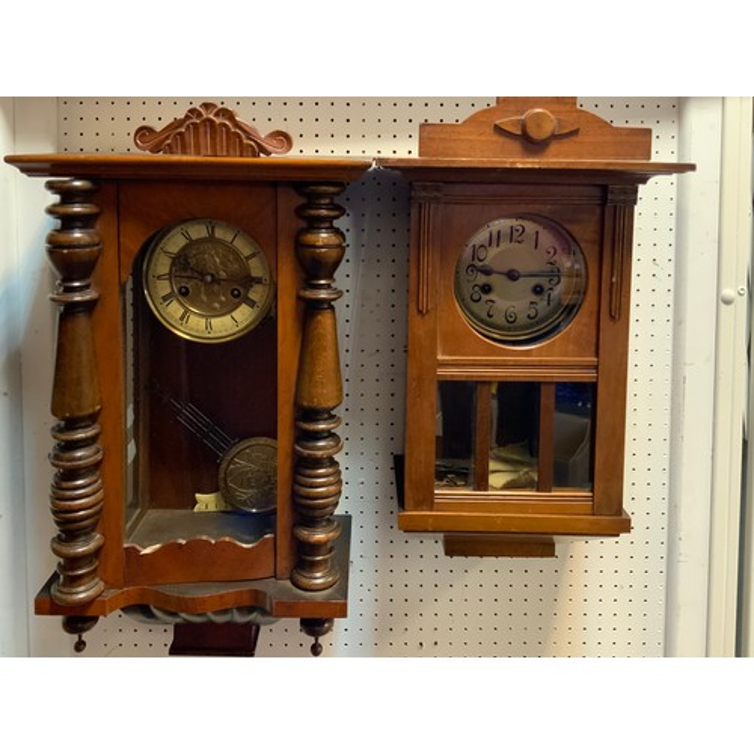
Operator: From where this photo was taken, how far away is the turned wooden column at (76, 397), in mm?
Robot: About 1430 mm from the camera.
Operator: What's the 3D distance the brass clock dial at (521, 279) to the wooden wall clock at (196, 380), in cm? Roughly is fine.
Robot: Roughly 41 cm.
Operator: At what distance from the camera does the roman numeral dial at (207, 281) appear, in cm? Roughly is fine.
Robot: Somewhere near 149 cm.
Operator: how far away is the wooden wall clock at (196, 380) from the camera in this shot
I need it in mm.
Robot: Estimated at 1519 mm.
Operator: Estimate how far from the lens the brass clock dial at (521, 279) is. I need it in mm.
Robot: Around 1511 mm.
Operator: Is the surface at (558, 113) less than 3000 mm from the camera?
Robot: Yep.
